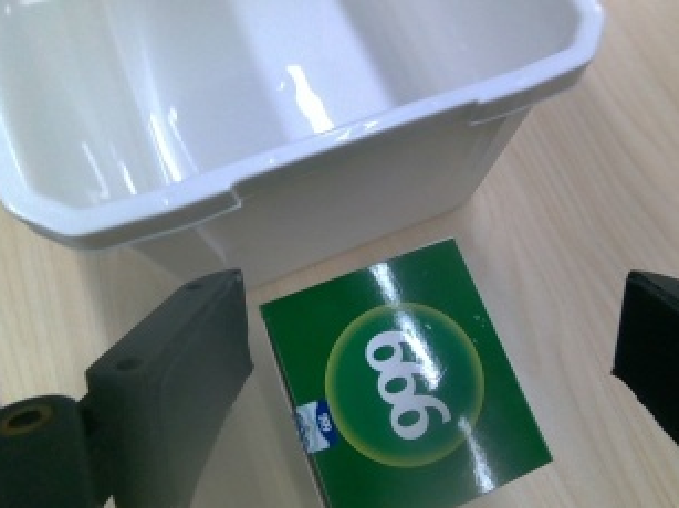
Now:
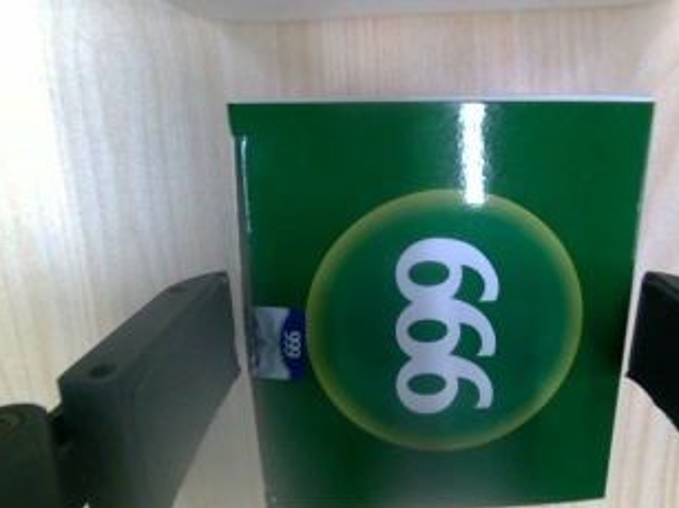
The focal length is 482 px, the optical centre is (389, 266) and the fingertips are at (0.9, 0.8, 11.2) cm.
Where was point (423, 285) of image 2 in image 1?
[383, 359]
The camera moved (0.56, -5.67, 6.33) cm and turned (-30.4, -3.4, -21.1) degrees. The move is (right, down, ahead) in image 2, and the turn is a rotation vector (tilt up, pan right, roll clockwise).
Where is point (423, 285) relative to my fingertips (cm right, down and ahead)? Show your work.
Same point in image 1: (383, 359)
Lens distortion: small
Corrected for the turn = (383, 359) rotated by (30.4, 3.4, 21.1) degrees = (427, 98)
Disparity in y = 98 - 285 = -187 px
Pixels from centre = 98 - 266 = -168 px
Depth = (focal length × move down - pixels from centre × move ahead) / disparity = (482 × (-5.67) - (-168) × 6.33) / (-187) = (-2732.94 - (-1063.44)) / (-187) = -1669.5 / (-187) = 8.9 cm
Right of the camera = (x - centre x) × depth / focal length = (423 - 389) × 8.9 / 482 = 0.6 cm
Down from the camera = (y - centre y) × depth / focal length = (285 - 266) × 8.9 / 482 = 0.4 cm
Offset = (right, down, depth) - fingertips = (0.6, 0.4, 8.9) - (0.9, 0.8, 11.2) = (-0.3, -0.4, -2.3) cm
Would closing now pinch that exact spot? maybe
